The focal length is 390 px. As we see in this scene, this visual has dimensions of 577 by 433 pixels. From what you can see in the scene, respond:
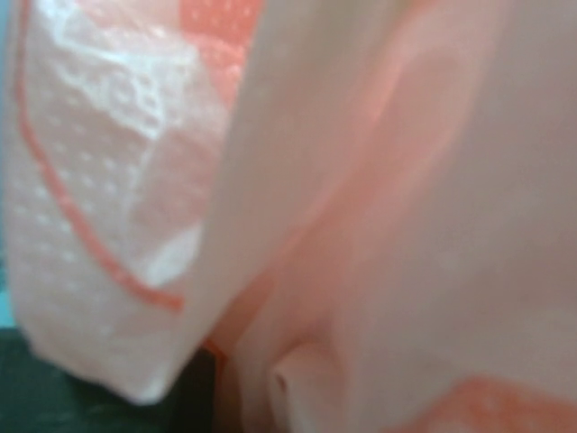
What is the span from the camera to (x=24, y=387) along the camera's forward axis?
2.9 centimetres

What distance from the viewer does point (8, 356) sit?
3.0cm

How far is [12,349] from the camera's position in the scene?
31 mm

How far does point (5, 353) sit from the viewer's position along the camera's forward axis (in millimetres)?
31

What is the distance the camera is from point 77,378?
3.0 centimetres

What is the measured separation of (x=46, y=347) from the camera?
0.032m

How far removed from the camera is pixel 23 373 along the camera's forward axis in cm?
3.0
